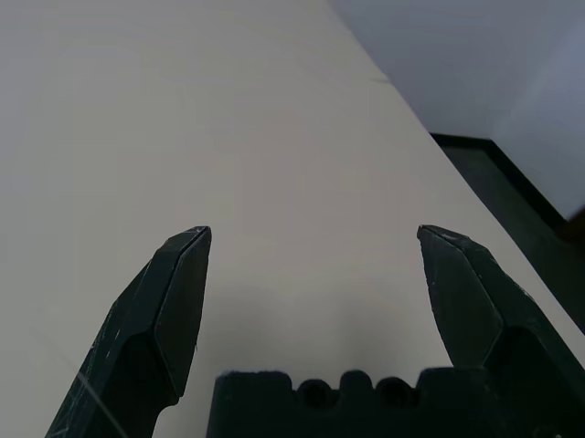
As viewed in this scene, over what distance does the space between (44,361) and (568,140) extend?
184.0 cm

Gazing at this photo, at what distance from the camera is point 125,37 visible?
13.57 inches

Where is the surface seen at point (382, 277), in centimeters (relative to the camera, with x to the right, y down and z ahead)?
(5.8, 3.6, 21.7)

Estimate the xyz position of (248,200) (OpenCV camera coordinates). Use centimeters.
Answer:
(-2.5, -1.2, 23.6)

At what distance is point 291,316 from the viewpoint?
18.7 cm

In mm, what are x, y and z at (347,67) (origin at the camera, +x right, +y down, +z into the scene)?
(72, -180, 425)

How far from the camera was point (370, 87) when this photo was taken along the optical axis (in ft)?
1.31

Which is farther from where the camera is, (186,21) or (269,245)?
(186,21)

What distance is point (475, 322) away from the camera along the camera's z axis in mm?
87

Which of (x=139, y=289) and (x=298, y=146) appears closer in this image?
(x=139, y=289)

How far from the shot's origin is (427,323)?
0.20 m

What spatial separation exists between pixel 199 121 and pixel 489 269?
242 mm

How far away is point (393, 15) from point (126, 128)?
3.763ft

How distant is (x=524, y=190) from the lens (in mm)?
1710

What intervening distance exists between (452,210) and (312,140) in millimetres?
125

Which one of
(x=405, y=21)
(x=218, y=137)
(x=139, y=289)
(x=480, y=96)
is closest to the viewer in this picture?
(x=139, y=289)

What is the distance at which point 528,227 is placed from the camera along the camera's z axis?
1558mm

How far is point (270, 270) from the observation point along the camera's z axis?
0.20m

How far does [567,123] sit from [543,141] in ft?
0.37

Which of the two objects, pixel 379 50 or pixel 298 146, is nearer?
pixel 298 146

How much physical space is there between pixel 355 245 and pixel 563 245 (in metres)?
1.73

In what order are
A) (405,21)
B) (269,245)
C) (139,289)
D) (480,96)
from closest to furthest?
(139,289) < (269,245) < (405,21) < (480,96)

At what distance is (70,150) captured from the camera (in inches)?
8.99
